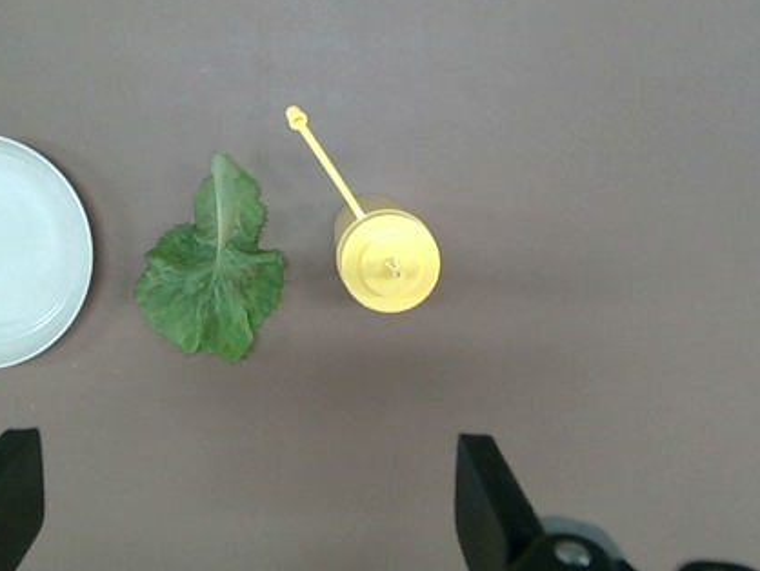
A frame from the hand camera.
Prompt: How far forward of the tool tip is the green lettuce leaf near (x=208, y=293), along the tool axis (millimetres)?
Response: Approx. 416 mm.

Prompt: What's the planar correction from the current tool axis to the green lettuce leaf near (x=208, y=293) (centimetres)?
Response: Left 6.3 cm; down 7.0 cm.

